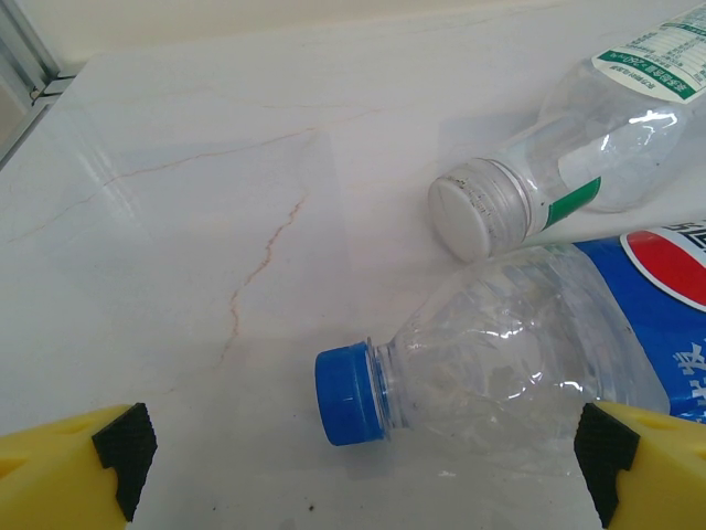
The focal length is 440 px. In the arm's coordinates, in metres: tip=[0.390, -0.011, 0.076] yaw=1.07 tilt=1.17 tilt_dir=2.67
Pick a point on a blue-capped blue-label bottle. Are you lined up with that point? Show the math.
Blue-capped blue-label bottle: at (519, 353)
Going straight down, the gripper lands at: (377, 497)
Error right in the picture ≈ 0.046 m
Error up in the picture ≈ 0.029 m
Picture right, in the arm's axes = (cos(yaw), sin(yaw)) = (cos(1.07), sin(1.07)) = (0.480, 0.877)
Picture up, in the arm's axes = (-sin(yaw), cos(yaw)) = (-0.877, 0.480)
Move = error right × picture right + error up × picture up = 0.046 × (0.480, 0.877) + 0.029 × (-0.877, 0.480) = (-0.003, 0.054) m
Goal = tip + move = (0.390, -0.011) + (-0.003, 0.054) = (0.387, 0.043) m
Distance to move = √((-0.003)² + 0.054²) = 0.054 m
Lined up (within 0.02 m)? 0.054 ≥ 0.02, so no
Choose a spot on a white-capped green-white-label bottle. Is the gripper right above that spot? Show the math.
White-capped green-white-label bottle: at (574, 155)
Going straight down, the gripper lands at: (377, 497)
Error right in the picture ≈ 0.084 m
Error up in the picture ≈ 0.107 m
Picture right, in the arm's axes = (cos(yaw), sin(yaw)) = (cos(1.07), sin(1.07)) = (0.480, 0.877)
Picture up, in the arm's axes = (-sin(yaw), cos(yaw)) = (-0.877, 0.480)
Move = error right × picture right + error up × picture up = 0.084 × (0.480, 0.877) + 0.107 × (-0.877, 0.480) = (-0.054, 0.125) m
Goal = tip + move = (0.390, -0.011) + (-0.054, 0.125) = (0.336, 0.114) m
Distance to move = √((-0.054)² + 0.125²) = 0.136 m
Lined up (within 0.02 m)? 0.136 ≥ 0.02, so no
